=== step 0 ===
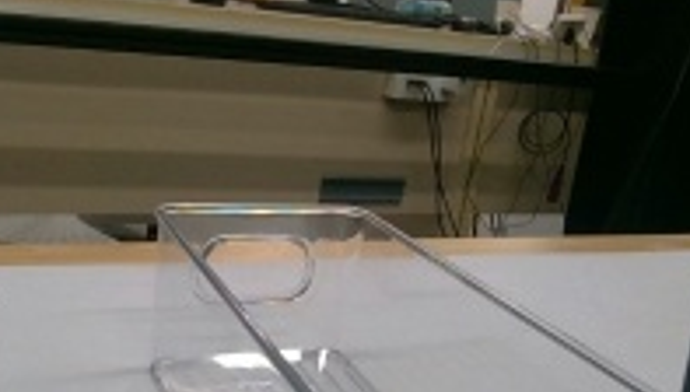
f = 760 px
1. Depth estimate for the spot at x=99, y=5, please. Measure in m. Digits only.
1.4
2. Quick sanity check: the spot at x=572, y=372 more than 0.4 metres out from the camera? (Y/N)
N
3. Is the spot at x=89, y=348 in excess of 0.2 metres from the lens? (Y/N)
Y
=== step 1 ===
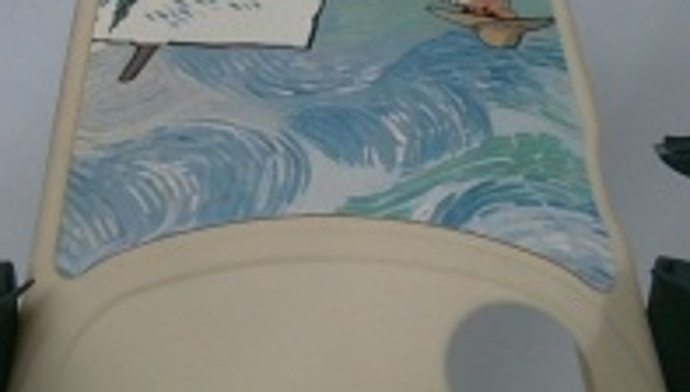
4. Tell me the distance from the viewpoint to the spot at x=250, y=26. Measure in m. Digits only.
0.1
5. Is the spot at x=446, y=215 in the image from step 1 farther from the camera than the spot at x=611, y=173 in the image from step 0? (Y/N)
N
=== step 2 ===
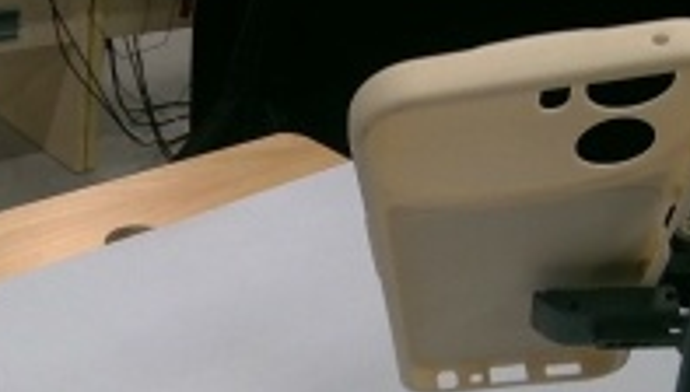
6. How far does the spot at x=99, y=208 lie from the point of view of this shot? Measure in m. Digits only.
0.5
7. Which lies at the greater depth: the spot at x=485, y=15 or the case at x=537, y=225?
spot at x=485, y=15
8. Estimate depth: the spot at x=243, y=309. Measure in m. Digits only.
0.4
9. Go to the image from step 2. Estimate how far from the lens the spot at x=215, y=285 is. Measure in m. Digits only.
0.5
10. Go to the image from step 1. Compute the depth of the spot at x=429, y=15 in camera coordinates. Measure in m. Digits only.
0.1
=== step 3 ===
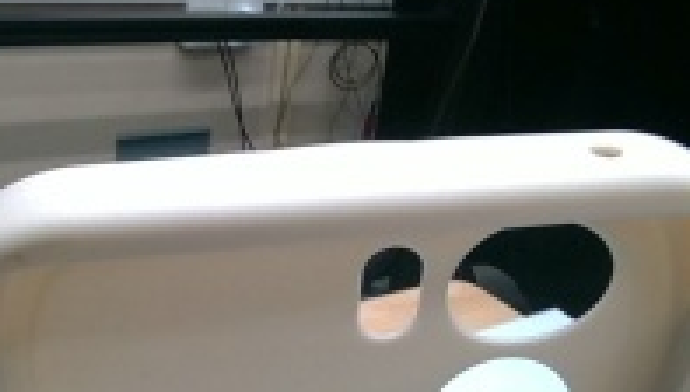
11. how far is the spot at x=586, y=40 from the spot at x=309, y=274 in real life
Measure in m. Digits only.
1.6
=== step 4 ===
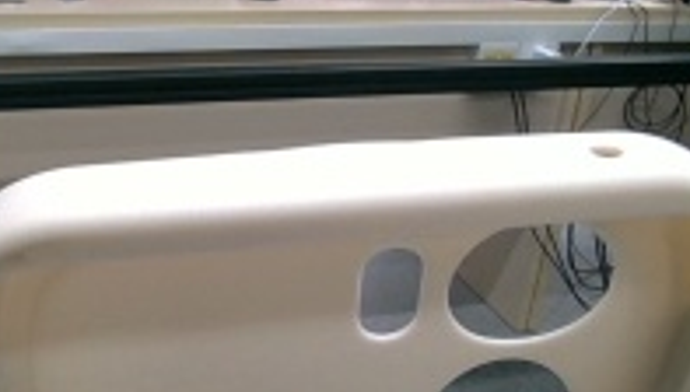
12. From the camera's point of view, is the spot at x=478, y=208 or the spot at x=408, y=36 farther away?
spot at x=408, y=36
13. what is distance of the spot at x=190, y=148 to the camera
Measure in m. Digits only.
1.4
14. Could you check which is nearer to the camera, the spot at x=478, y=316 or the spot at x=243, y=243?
spot at x=243, y=243
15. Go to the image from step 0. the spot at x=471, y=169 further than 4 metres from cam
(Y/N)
N
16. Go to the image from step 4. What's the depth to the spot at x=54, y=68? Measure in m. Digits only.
1.2
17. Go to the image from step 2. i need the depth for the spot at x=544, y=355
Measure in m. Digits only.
0.3
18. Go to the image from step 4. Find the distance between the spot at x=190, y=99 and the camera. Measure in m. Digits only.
1.0
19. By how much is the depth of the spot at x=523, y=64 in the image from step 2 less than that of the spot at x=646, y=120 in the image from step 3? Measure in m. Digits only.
1.3
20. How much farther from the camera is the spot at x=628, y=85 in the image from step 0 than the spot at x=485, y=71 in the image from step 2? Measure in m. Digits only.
1.4
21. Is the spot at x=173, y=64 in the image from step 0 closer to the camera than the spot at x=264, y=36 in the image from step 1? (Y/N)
N
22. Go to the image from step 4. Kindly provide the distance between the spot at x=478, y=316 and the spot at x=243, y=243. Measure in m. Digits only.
1.9
